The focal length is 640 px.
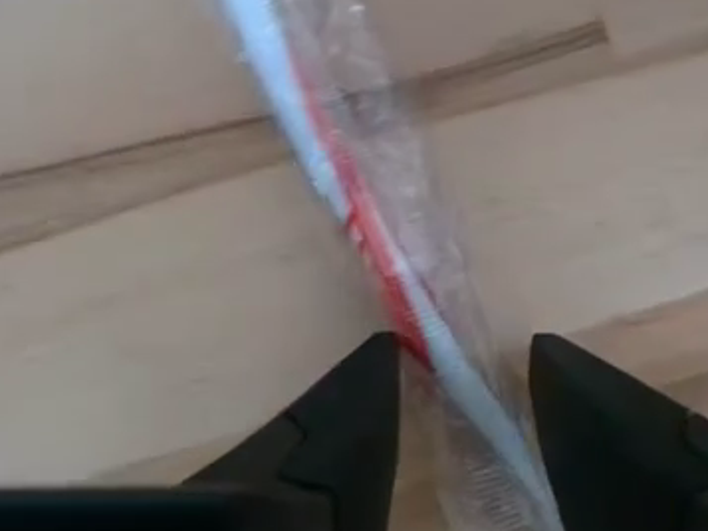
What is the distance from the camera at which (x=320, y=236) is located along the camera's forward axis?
116 millimetres

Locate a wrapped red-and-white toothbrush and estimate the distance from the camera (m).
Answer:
[348, 191], 0.116 m

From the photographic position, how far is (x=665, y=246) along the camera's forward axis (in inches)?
4.40

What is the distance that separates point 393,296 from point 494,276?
0.018 meters

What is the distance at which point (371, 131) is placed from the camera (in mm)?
116

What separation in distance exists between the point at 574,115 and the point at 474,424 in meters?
0.059

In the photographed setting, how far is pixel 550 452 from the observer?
0.305 ft

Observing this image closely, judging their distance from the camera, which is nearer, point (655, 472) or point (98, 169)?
point (655, 472)

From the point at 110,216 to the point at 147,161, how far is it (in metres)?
0.012

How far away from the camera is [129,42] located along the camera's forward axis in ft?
0.394

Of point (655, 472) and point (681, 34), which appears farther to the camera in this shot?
point (681, 34)

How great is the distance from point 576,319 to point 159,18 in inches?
3.68

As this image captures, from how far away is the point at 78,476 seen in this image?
0.117m

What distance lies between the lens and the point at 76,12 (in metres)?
0.121

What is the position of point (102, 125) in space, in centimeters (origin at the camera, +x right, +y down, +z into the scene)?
(-4.5, -2.5, 12.0)

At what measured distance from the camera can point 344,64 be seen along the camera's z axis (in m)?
0.117

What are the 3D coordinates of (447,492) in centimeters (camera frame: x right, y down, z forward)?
(1.7, 4.0, 11.2)
